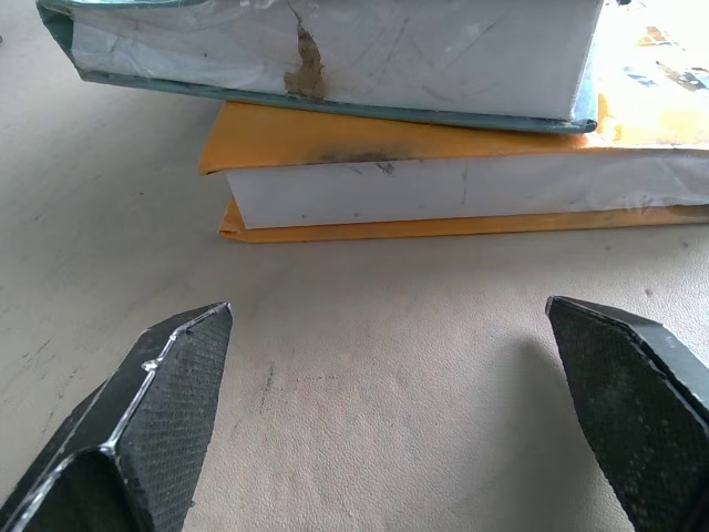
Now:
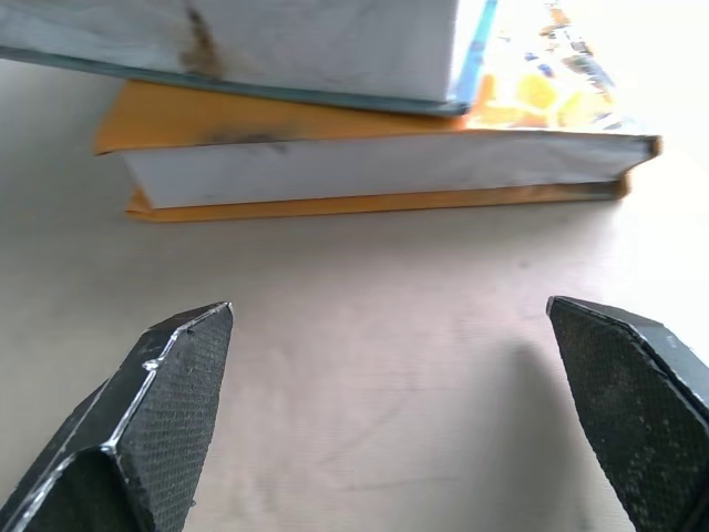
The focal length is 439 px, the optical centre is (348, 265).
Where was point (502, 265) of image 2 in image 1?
[621, 292]
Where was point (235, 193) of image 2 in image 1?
[333, 213]
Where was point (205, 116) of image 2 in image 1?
[309, 136]
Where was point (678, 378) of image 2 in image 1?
on the gripper
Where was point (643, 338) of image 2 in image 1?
on the gripper
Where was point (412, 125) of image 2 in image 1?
[529, 144]
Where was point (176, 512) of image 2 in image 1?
on the gripper
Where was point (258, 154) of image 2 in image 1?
[364, 174]
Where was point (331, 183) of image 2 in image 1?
[434, 204]
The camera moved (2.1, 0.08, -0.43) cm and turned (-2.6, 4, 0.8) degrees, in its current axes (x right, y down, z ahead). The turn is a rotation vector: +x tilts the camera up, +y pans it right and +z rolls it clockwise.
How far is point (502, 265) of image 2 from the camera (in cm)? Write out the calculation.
Same point in image 1: (621, 292)
Lens distortion: small
Corrected for the turn = (621, 292) rotated by (2.6, -4, -0.8) degrees = (580, 268)
Parallax in x = 580 − 502 = 78 px
Pixels from centre = 580 − 348 = 232 px
Depth = (focal length × move right − pixels from centre × move ahead) ÷ parallax = (439 × 2.1 − 232 × (-0.43)) ÷ 78 = (921.9 − (-99.76)) ÷ 78 = 1021.66 ÷ 78 = 13.1 cm
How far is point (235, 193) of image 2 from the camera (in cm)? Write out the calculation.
Same point in image 1: (333, 213)
Lens distortion: small
Corrected for the turn = (333, 213) rotated by (2.6, -4, -0.8) degrees = (301, 193)
Parallax in x = 301 − 235 = 66 px
Pixels from centre = 301 − 348 = -47 px
Depth = (focal length × move right − pixels from centre × move ahead) ÷ parallax = (439 × 2.1 − (-47) × (-0.43)) ÷ 66 = (921.9 − 20.21) ÷ 66 = 901.69 ÷ 66 = 13.7 cm
